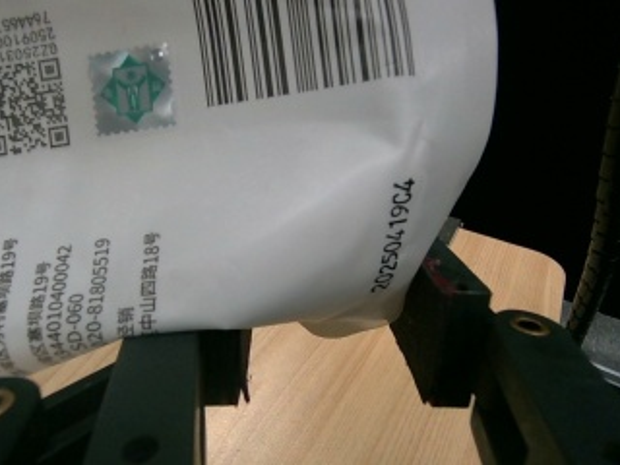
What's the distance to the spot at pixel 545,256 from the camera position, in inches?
Roughly 13.1 in from the viewpoint.
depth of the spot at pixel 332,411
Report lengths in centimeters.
I'd estimate 20.9 cm.
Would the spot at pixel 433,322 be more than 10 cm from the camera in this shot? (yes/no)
no
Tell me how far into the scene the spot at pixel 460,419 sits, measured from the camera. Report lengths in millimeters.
I'd estimate 212 mm.
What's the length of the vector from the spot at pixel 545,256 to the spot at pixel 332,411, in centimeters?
About 22.1 cm.
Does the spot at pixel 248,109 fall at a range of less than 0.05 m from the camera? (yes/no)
no
